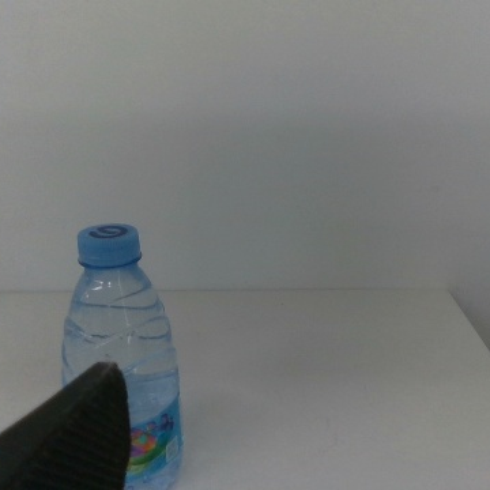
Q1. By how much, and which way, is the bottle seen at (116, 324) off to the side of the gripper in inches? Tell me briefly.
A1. Something like 3.7 inches to the left.

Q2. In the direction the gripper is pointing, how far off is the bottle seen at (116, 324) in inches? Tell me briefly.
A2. Approximately 7.4 inches.

